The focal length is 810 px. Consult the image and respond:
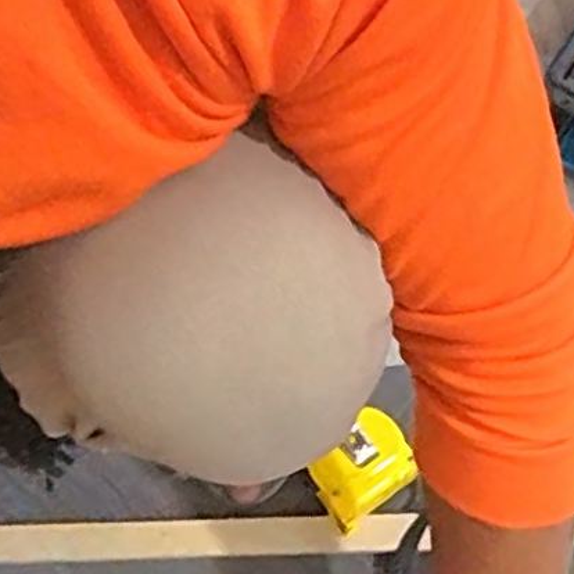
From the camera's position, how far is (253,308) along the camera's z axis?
270 millimetres

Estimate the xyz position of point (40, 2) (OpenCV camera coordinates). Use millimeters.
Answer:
(-67, -77, 220)

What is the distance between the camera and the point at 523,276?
1.064ft

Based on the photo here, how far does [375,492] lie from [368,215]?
0.339 metres

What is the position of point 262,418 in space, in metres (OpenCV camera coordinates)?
(-0.008, 0.046, 0.290)

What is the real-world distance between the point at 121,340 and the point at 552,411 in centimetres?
19.0

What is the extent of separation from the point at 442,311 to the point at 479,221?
5.1 cm

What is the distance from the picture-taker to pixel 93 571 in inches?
24.92

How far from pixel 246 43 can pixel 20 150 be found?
2.94 inches

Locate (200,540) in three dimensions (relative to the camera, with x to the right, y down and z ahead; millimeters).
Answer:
(-65, 191, 628)

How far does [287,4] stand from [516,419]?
21.1 cm

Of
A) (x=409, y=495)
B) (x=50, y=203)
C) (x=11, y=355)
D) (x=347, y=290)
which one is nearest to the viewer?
(x=50, y=203)

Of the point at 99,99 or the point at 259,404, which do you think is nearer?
the point at 99,99

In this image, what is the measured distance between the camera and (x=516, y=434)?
35.8cm

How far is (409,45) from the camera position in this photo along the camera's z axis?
26.1cm

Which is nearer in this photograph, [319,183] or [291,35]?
[291,35]

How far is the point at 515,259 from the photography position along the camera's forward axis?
1.047ft

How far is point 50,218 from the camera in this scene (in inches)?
10.95

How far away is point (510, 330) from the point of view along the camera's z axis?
34.1 centimetres

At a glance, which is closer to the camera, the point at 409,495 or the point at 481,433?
the point at 481,433

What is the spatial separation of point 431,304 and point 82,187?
0.155 m

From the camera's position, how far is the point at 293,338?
28.2cm

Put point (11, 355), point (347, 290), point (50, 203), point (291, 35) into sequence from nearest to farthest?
point (291, 35) → point (50, 203) → point (347, 290) → point (11, 355)
